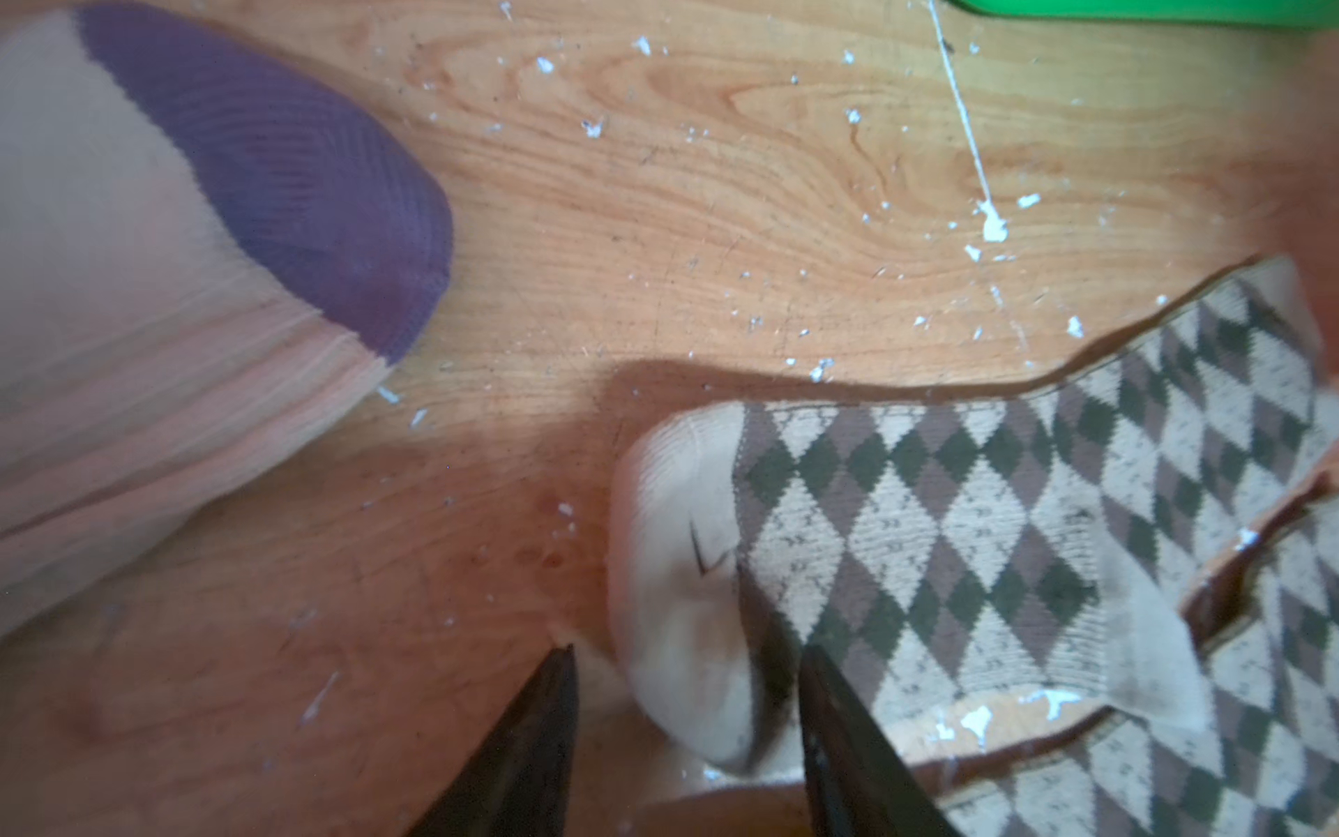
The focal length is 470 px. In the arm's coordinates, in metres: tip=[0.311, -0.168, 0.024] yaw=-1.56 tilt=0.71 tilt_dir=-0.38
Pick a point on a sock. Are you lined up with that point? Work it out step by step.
Sock: pixel (983, 545)
Spot straight below the gripper: (677, 670)
Error right in the picture ≈ 0.088 m
Error up in the picture ≈ 0.020 m
Picture right, in the arm's axes = (cos(yaw), sin(yaw)) = (cos(-1.56), sin(-1.56)) = (0.011, -1.000)
Picture up, in the arm's axes = (-sin(yaw), cos(yaw)) = (1.000, 0.011)
Move = error right × picture right + error up × picture up = 0.088 × (0.011, -1.000) + 0.020 × (1.000, 0.011) = (0.021, -0.088) m
New position = tip + move = (0.311, -0.168) + (0.021, -0.088) = (0.332, -0.256) m
Distance to move = √(0.021² + (-0.088)²) = 0.090 m
Lined up (within 0.02 m)? 0.090 ≥ 0.02, so no
